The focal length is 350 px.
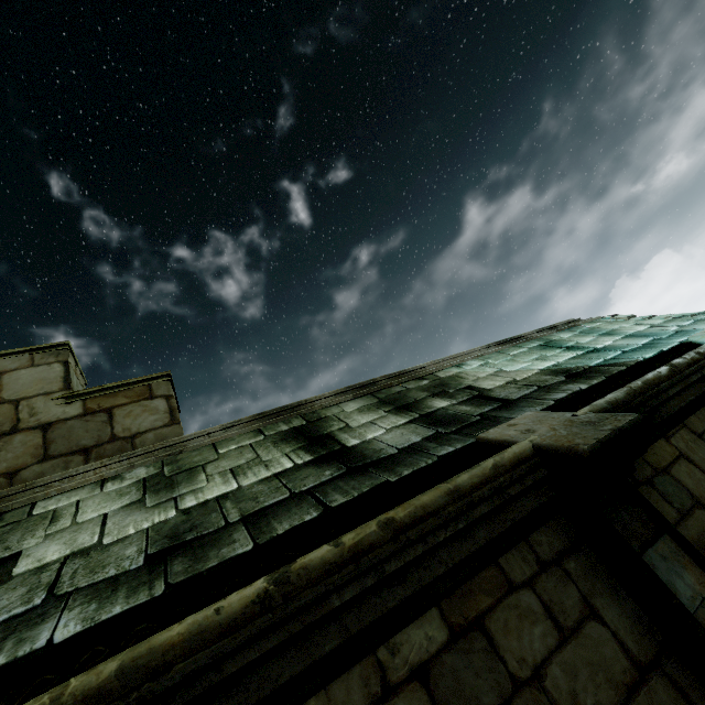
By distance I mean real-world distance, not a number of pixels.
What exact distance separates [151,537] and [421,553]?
161cm

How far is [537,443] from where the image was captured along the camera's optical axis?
224cm

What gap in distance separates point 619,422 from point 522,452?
65 centimetres

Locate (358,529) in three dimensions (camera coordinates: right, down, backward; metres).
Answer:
(0.03, 0.85, -1.70)

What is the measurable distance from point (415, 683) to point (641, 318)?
7.02 m

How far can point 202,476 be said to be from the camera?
2795 millimetres

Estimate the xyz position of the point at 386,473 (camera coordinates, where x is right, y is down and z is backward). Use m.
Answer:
(0.23, 0.82, -2.39)

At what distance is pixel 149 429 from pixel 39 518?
121cm

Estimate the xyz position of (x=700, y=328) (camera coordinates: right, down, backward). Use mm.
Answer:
(4764, -325, -4832)

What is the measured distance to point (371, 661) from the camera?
5.10ft

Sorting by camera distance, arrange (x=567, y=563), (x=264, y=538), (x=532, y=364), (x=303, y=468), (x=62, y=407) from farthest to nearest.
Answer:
(x=532, y=364), (x=62, y=407), (x=303, y=468), (x=567, y=563), (x=264, y=538)

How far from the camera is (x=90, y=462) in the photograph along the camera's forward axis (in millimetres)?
3297

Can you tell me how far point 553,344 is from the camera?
5301 millimetres

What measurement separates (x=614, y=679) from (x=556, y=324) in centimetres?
586

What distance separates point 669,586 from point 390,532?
1622 millimetres

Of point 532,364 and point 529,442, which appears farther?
point 532,364

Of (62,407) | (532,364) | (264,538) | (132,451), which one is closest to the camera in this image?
(264,538)

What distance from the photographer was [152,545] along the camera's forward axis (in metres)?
2.03

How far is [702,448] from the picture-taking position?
296cm

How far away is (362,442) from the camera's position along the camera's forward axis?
119 inches

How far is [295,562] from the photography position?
1.55 meters

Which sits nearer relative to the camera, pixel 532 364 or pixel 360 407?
pixel 360 407

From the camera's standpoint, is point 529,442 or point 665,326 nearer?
point 529,442
